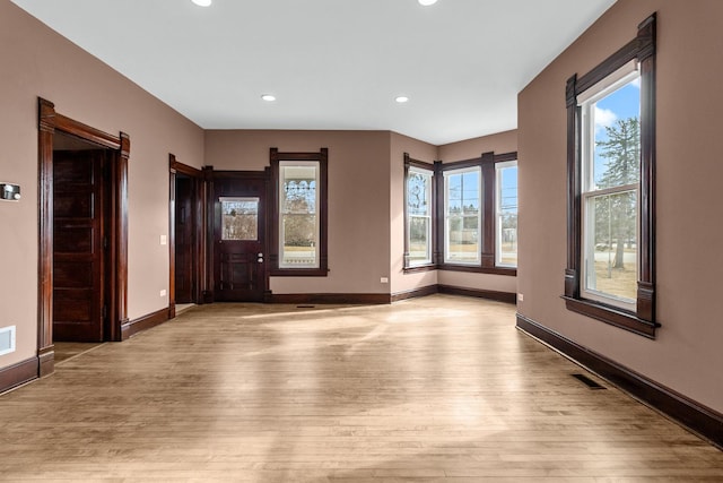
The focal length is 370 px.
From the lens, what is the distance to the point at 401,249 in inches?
268

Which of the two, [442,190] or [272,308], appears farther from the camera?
[442,190]

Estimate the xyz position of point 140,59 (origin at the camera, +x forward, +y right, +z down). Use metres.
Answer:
(3.95, -2.34, -1.93)

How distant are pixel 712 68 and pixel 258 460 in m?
3.41

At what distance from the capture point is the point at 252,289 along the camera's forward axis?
21.7 ft

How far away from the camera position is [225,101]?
17.0 ft

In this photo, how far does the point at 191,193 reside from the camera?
20.9ft

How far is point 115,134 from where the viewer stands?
4.22m

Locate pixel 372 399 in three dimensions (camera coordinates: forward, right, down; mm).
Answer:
(2713, 78, 1152)

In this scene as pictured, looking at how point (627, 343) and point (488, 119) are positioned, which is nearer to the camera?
point (627, 343)

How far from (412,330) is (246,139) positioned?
438 cm

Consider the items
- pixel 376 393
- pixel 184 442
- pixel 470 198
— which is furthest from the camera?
pixel 470 198

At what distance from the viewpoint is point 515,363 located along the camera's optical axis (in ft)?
11.4

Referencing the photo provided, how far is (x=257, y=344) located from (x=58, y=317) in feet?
7.62

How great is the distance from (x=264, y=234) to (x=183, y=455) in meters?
4.82

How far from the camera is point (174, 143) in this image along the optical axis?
5.54 m

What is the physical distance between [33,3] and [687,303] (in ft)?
17.3

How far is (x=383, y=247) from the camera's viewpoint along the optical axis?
21.5ft

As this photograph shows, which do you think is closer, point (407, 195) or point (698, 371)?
point (698, 371)

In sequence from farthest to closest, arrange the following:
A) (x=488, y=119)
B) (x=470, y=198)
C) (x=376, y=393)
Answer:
(x=470, y=198) → (x=488, y=119) → (x=376, y=393)

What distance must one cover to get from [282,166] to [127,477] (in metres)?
5.43

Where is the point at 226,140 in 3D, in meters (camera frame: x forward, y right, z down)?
(6.58, -2.38, -1.78)

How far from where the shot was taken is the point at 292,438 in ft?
7.22
